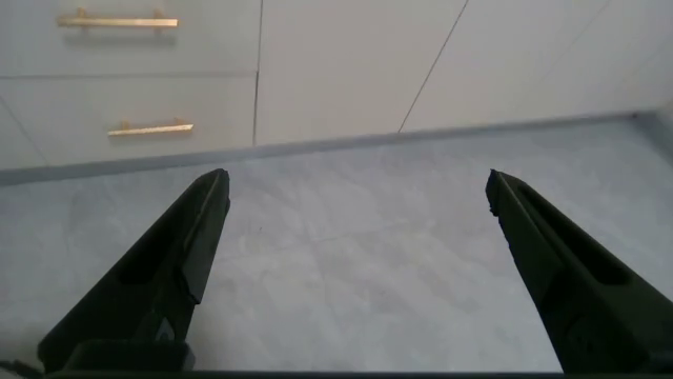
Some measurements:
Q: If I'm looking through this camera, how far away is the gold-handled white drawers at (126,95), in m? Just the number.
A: 0.595
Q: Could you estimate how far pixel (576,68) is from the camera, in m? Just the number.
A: 1.013
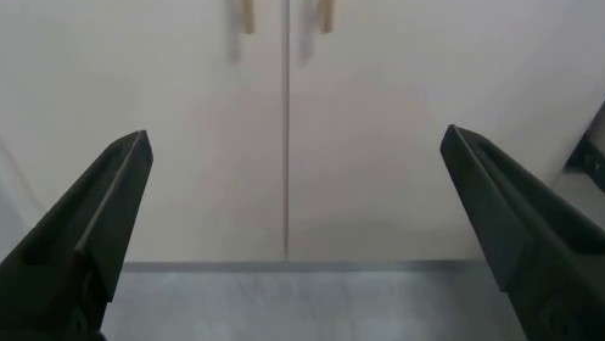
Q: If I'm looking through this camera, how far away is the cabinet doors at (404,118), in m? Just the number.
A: 0.517
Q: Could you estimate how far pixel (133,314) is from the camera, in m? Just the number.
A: 0.748
